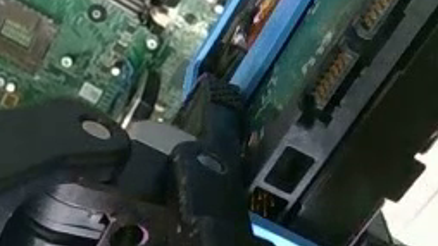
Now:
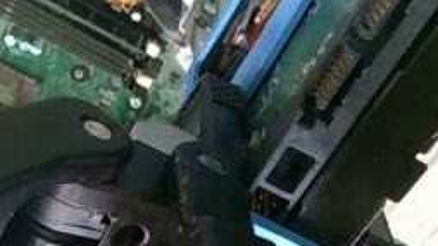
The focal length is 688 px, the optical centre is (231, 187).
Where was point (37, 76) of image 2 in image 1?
[55, 16]
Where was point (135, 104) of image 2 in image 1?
[151, 44]
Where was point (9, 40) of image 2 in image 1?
out of view
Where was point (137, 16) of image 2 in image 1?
out of view
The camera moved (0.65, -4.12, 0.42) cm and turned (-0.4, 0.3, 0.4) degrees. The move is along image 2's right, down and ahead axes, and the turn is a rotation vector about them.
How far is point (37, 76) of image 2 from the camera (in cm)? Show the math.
In image 1: (55, 16)
Lens distortion: small
With the camera's turn undone = (55, 16) rotated by (0.4, -0.3, -0.4) degrees = (50, 12)
Shift in y = 12 - 76 = -64 px
Pixels from centre = 12 - 187 = -175 px
Depth = (focal length × move down - pixels from centre × move ahead) / shift = (688 × (-4.12) - (-175) × 0.42) / (-64) = (-2834.56 - (-73.5)) / (-64) = -2761.06 / (-64) = 43.1 cm
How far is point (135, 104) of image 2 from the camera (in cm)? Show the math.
In image 1: (151, 44)
Lens distortion: small
With the camera's turn undone = (151, 44) rotated by (0.4, -0.3, -0.4) degrees = (146, 39)
Shift in y = 39 - 104 = -65 px
Pixels from centre = 39 - 187 = -148 px
Depth = (focal length × move down - pixels from centre × move ahead) / shift = (688 × (-4.12) - (-148) × 0.42) / (-65) = (-2834.56 - (-62.16)) / (-65) = -2772.4 / (-65) = 42.7 cm
